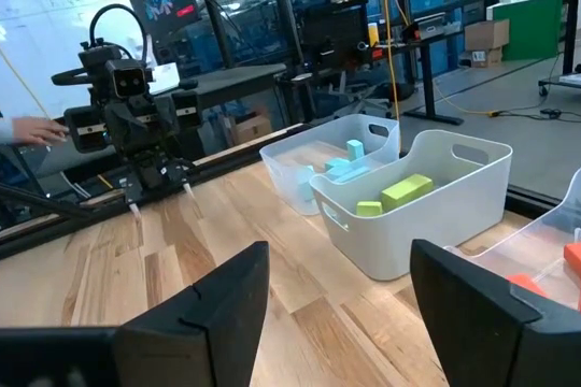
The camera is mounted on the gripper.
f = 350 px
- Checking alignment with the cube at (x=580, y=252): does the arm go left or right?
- Right.
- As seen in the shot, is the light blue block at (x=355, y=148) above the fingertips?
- Yes.
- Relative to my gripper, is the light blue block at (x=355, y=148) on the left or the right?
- Right.
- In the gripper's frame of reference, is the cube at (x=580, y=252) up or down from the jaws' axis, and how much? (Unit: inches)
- Down: 3.7 inches.
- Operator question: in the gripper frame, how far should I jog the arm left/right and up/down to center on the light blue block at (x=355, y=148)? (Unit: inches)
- Right: 2.2 inches, down: 2.6 inches.
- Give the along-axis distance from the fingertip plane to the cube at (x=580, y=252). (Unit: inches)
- About 6.5 inches.
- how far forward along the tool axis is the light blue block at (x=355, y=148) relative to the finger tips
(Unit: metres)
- About 0.431 metres.
